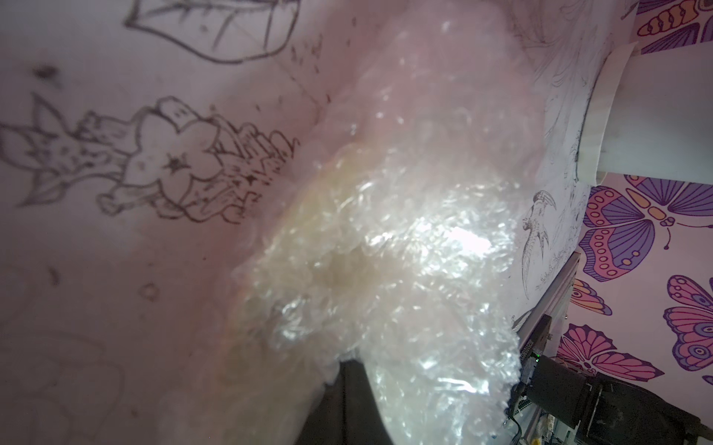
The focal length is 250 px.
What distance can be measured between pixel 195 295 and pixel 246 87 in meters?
0.053

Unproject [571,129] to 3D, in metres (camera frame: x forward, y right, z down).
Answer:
(0.262, 0.237, -0.087)

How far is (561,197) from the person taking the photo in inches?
11.85

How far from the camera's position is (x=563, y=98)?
22.3 centimetres

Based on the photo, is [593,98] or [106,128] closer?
[106,128]

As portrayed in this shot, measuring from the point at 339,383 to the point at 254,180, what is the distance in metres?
0.061

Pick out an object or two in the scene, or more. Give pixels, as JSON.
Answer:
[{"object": "wrap", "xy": [385, 238]}]

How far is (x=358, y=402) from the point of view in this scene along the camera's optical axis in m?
0.066

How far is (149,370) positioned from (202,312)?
17 mm

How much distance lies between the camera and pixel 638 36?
1.177ft

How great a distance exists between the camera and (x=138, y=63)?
0.051 m

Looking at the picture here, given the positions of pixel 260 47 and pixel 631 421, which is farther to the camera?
pixel 631 421

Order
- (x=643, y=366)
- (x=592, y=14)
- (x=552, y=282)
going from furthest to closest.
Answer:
(x=643, y=366) > (x=552, y=282) > (x=592, y=14)

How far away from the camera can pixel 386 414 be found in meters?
0.100

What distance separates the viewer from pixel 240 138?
6.6 cm

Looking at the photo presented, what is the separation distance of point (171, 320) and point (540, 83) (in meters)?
0.253

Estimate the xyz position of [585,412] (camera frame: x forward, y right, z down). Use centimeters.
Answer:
(30.0, 28.8, 22.0)

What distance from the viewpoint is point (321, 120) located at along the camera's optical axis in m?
0.077
